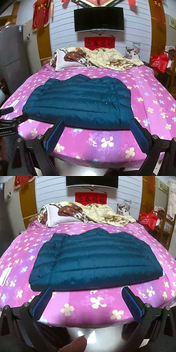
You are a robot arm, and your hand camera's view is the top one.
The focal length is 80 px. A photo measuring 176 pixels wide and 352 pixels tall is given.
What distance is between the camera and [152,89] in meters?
0.49

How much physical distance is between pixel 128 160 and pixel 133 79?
0.61 m

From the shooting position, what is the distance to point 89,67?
38.11 inches

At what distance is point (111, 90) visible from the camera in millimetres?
375

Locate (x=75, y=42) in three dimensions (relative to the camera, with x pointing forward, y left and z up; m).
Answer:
(1.277, 0.223, 0.782)

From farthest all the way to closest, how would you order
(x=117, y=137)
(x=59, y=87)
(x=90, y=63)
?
1. (x=90, y=63)
2. (x=59, y=87)
3. (x=117, y=137)

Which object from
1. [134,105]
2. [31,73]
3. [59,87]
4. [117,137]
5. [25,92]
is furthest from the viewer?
[31,73]

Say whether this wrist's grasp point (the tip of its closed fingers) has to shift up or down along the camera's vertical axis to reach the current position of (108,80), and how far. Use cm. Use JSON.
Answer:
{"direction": "up", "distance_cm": 9.6}

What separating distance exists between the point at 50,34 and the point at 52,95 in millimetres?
1441

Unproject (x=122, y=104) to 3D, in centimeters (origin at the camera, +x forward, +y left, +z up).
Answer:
(29.9, -13.2, -6.0)

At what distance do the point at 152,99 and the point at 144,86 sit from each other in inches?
6.14

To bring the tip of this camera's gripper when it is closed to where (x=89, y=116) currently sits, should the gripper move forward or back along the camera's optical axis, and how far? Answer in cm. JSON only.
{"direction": "forward", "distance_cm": 14.5}

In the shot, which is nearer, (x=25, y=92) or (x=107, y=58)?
(x=25, y=92)

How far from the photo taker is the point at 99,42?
1221 mm

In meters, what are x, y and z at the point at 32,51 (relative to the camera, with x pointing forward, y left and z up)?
(1.426, 1.226, 0.835)

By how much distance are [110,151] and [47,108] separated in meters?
0.29

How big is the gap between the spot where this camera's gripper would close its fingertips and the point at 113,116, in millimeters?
162

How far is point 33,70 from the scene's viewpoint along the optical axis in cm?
168.8

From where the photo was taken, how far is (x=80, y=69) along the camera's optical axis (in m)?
0.92

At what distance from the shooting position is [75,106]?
29.7cm

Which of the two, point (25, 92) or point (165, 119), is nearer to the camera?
point (165, 119)

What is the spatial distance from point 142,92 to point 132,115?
11.65 inches

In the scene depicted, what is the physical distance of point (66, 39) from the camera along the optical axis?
1.26 metres

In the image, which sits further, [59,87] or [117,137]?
[59,87]

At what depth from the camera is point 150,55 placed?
3.536 ft

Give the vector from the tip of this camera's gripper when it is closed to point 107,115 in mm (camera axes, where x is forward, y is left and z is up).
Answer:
(141, -51, -43)

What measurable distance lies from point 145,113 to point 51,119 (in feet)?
1.40
